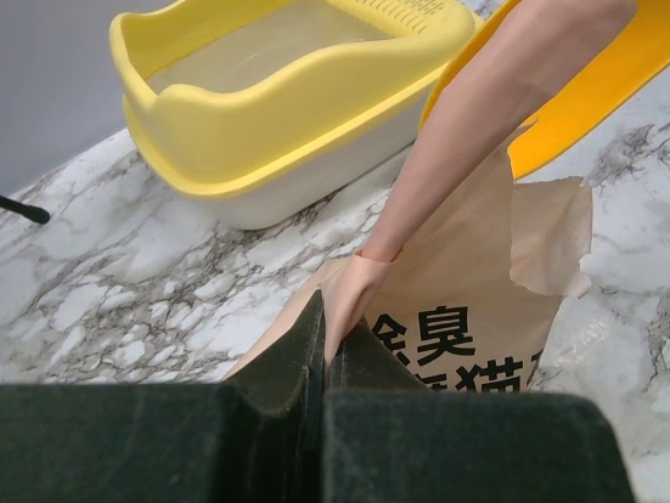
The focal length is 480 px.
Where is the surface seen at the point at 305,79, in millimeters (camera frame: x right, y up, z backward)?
(-23, 140, -385)

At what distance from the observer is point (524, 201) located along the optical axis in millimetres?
248

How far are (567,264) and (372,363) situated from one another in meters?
0.189

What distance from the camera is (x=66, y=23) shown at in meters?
0.569

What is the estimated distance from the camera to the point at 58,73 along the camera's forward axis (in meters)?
0.594

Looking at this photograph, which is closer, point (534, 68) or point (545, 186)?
point (534, 68)

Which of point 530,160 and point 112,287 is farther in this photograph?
point 112,287

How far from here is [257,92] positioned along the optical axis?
0.376m

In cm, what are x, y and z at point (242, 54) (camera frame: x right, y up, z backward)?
(-11.6, 25.0, -60.1)

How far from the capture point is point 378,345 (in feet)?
0.330

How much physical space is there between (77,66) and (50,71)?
0.100 feet

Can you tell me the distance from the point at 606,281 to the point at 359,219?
222 mm

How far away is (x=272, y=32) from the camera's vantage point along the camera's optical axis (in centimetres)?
60.2

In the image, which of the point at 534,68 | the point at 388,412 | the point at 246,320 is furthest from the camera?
the point at 246,320

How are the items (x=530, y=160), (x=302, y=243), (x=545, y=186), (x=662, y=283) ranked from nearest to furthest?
(x=530, y=160) < (x=545, y=186) < (x=662, y=283) < (x=302, y=243)

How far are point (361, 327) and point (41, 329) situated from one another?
0.469 meters

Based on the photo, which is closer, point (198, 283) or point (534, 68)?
point (534, 68)

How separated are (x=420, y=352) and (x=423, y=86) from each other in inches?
12.66

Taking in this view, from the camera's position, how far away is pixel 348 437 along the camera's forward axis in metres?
0.032

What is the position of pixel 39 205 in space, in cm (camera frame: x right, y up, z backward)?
(-36.5, 5.7, -60.0)

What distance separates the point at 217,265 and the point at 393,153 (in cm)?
21.4

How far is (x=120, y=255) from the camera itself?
0.512m

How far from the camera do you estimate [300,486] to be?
64 millimetres
